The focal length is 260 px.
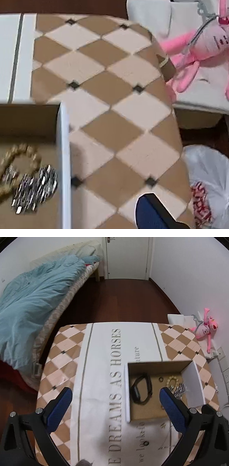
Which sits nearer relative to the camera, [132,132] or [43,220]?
[43,220]

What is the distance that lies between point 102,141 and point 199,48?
0.56 metres

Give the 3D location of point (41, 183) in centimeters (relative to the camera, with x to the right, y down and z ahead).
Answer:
(-7.0, 6.8, 23.9)

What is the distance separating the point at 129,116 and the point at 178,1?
97.2 centimetres

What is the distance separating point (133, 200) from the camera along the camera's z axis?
0.26 meters

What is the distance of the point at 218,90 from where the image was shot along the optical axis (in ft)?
2.37

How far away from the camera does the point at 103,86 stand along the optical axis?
1.056ft

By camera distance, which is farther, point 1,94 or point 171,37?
point 171,37

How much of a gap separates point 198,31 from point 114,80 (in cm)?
49.8

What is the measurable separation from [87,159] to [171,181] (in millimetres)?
99

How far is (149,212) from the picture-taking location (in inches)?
4.13

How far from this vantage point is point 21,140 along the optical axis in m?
0.26

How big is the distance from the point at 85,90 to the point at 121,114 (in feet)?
0.17

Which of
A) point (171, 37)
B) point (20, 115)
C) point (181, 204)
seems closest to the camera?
point (20, 115)

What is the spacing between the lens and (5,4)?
1.00 m

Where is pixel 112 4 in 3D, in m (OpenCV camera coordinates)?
(0.014, -0.514, 1.145)

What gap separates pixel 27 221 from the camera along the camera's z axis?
0.725 feet

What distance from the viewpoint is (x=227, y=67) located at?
0.73 metres

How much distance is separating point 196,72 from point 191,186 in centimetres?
32.9

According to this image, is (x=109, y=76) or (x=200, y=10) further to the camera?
(x=200, y=10)

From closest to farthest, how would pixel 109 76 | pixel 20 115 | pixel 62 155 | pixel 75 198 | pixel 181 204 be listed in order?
pixel 62 155 → pixel 20 115 → pixel 75 198 → pixel 181 204 → pixel 109 76

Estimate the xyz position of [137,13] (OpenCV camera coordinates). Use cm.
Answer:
(9.2, -32.8, 81.0)

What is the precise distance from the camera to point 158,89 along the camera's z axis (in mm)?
340
